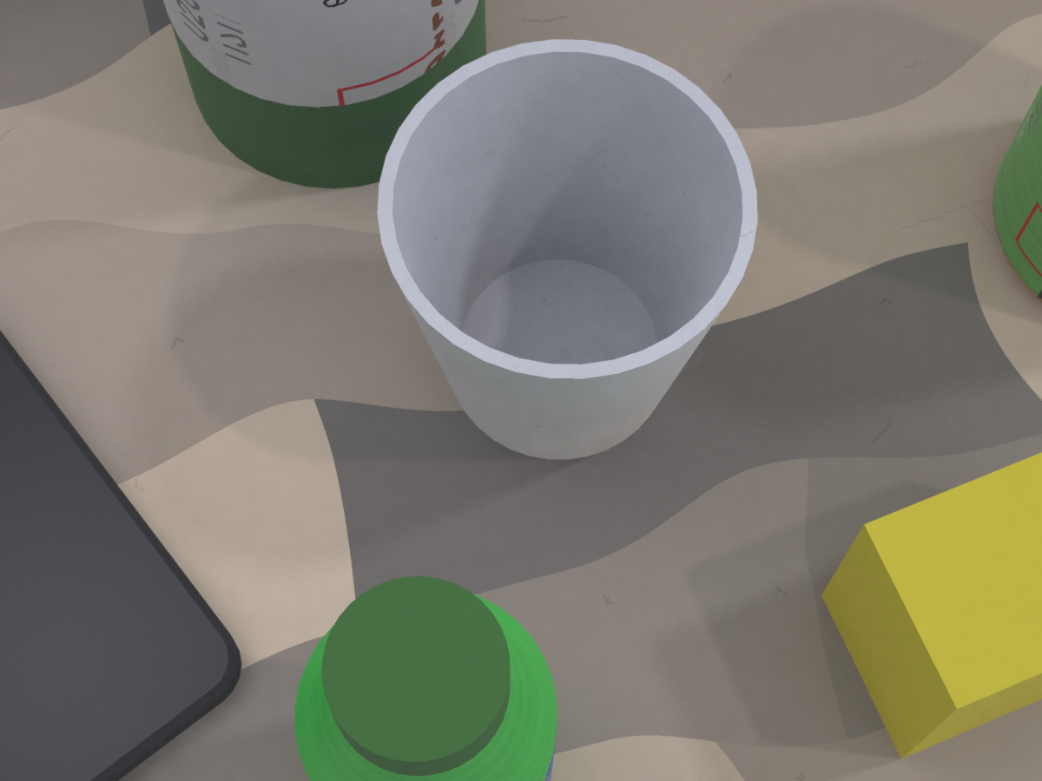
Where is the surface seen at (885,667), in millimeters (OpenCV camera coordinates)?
(78, 59, 390)

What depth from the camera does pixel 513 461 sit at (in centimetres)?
42.9

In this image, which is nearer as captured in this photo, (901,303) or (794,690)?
(794,690)

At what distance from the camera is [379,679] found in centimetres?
29.0

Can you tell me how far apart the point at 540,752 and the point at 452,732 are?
3.6 cm

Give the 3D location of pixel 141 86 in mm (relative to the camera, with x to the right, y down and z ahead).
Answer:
(-96, -77, 465)

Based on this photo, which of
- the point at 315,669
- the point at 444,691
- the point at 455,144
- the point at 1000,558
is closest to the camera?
the point at 444,691

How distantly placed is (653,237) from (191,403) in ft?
0.381

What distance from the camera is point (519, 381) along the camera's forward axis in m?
0.358

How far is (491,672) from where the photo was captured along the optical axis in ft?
0.953

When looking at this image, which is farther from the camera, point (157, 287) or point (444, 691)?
point (157, 287)

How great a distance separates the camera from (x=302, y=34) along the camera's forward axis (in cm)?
38.9

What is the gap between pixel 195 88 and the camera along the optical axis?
44.6 cm

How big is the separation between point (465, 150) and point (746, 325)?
0.294ft

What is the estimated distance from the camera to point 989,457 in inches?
16.92

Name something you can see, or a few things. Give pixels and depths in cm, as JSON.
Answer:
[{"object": "cup", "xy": [565, 236], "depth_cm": 43.5}]

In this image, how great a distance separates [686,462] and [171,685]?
0.420ft

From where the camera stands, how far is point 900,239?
1.478ft
